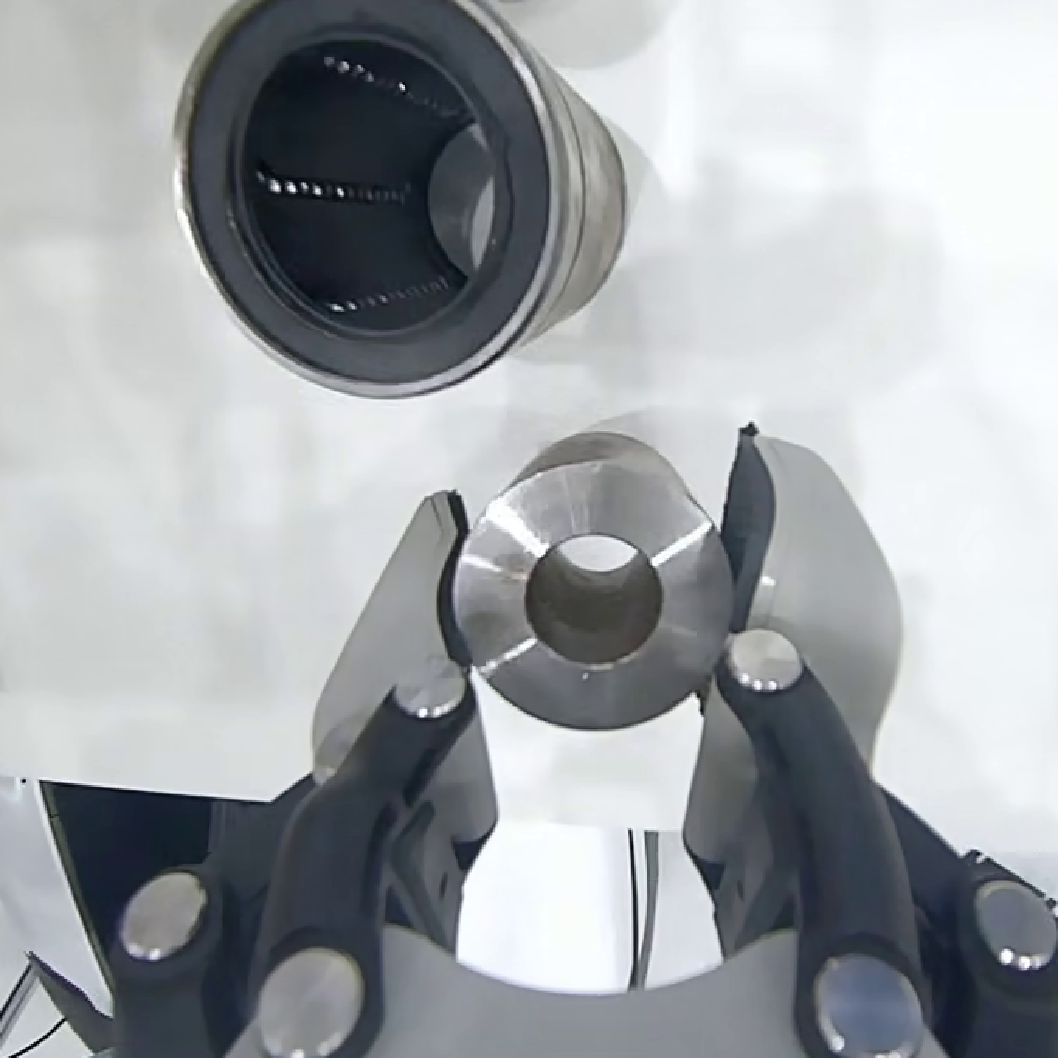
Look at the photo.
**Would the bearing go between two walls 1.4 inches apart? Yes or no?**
no

